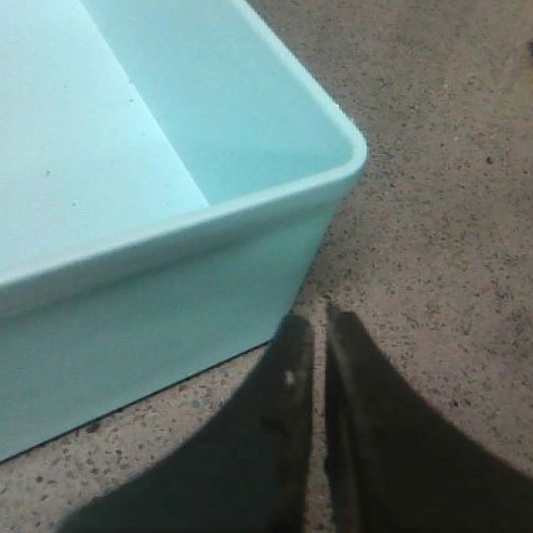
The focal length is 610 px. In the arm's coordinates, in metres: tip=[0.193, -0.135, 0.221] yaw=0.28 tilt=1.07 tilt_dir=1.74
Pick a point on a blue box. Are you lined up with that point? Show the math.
Blue box: at (137, 169)
Spot straight below the gripper: (237, 531)
Gap right in the picture ≈ -0.060 m
Gap up in the picture ≈ 0.148 m
Picture right, in the arm's axes = (cos(yaw), sin(yaw)) = (cos(0.28), sin(0.28)) = (0.961, 0.276)
Picture up, in the arm's axes = (-sin(yaw), cos(yaw)) = (-0.276, 0.961)
Move = gap right × picture right + gap up × picture up = -0.060 × (0.961, 0.276) + 0.148 × (-0.276, 0.961) = (-0.099, 0.126) m
Goal = tip + move = (0.193, -0.135) + (-0.099, 0.126) = (0.094, -0.009) m
Distance to move = √((-0.099)² + 0.126²) = 0.160 m
Lined up (within 0.02 m)? 0.160 ≥ 0.02, so no
